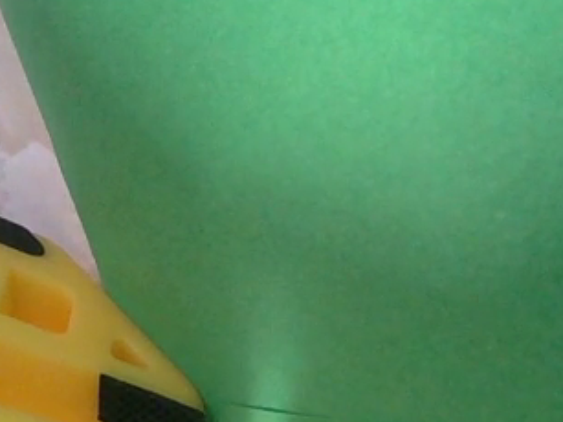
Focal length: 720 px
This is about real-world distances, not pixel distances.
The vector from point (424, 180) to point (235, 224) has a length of 1.1 inches.
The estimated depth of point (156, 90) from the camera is 3.4 inches.
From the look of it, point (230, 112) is 3.1 inches from the camera.
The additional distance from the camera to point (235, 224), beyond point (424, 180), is 0.8 inches.
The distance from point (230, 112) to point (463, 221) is 1.2 inches.
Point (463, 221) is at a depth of 2.4 inches.
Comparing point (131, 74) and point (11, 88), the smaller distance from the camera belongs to point (131, 74).
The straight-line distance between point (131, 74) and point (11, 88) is 1.4 inches.
